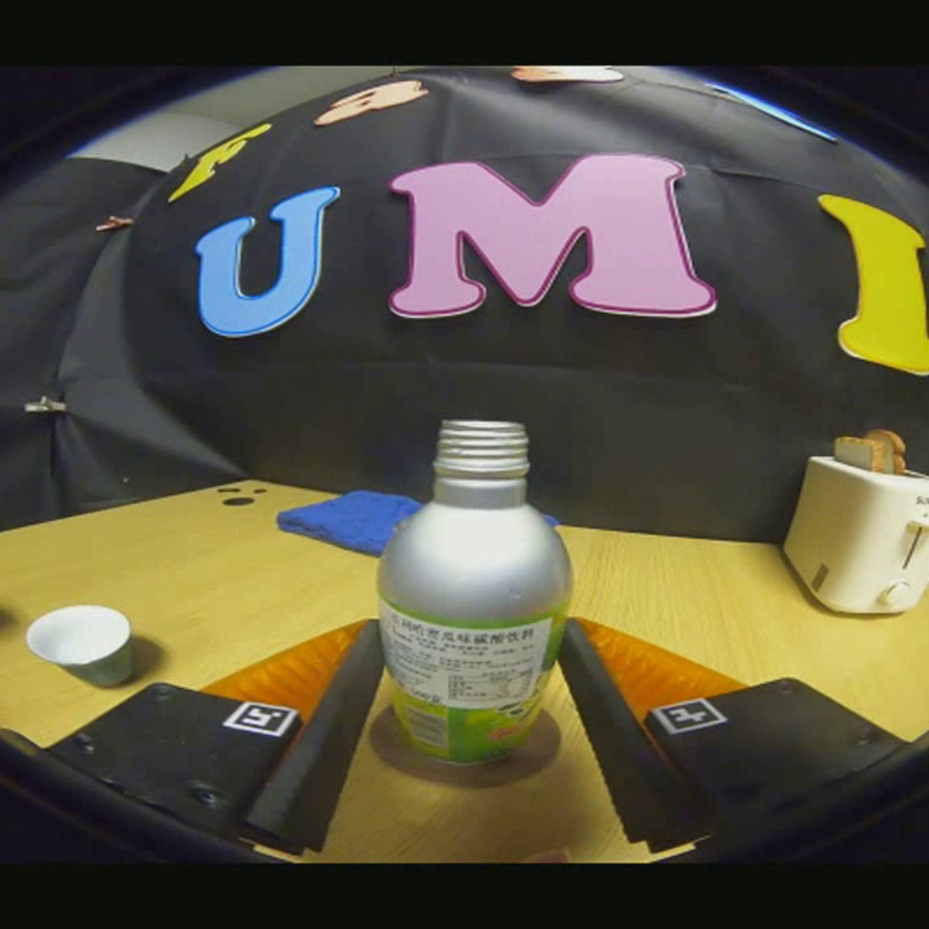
will need to grip the uncapped bottle near (476, 609), how wide is it
Answer:
approximately 0.059 m
Ranking the coaster near (533, 755) and the blue cloth near (345, 517) by distance from the camera, which comes out farther?
Answer:
the blue cloth
